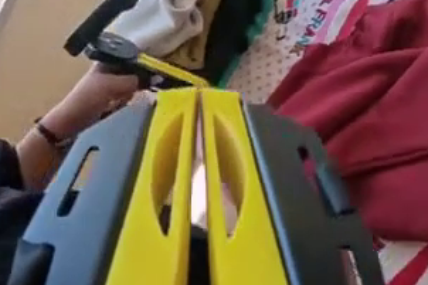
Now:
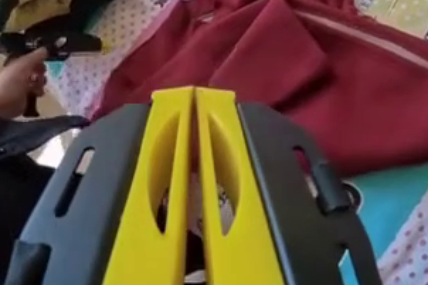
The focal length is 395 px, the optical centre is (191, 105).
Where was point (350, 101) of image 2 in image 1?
out of view
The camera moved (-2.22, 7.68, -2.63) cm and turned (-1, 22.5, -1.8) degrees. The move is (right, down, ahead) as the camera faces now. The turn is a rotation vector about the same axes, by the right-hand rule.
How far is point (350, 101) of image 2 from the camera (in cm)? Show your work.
Same point in image 1: out of view, so can't triangulate
Depth by eye ≈ 47.7 cm
